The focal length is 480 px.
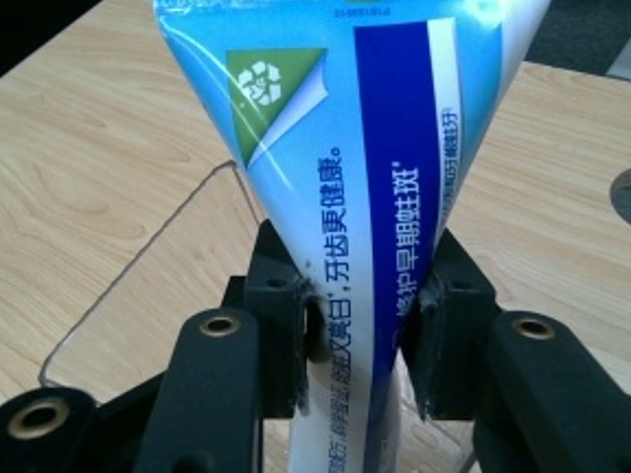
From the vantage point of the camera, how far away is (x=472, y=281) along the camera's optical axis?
3.02 inches

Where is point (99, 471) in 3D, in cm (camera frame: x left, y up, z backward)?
(2.7, -2.9, -5.9)

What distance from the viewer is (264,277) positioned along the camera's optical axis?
0.08 m

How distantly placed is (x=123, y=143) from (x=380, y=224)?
0.34 metres

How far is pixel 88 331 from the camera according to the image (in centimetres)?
14.3

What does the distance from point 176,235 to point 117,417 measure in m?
0.10

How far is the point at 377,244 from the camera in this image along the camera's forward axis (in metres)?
0.07

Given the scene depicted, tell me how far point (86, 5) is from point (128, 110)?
1.002 feet

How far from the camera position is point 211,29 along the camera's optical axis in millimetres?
67

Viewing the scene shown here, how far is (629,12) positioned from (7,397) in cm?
157.5

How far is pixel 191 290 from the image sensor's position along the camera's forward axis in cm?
17.2

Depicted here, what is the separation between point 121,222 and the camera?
1.036 ft

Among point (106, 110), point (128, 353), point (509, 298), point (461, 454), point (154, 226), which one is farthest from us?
point (106, 110)

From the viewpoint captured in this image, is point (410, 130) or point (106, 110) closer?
point (410, 130)

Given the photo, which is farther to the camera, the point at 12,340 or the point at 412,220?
the point at 12,340

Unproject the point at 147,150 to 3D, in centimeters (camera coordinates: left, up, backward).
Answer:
(12.5, 6.4, -35.3)

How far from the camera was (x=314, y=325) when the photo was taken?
0.270 ft

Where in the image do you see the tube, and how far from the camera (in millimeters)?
(371,226), 74 millimeters
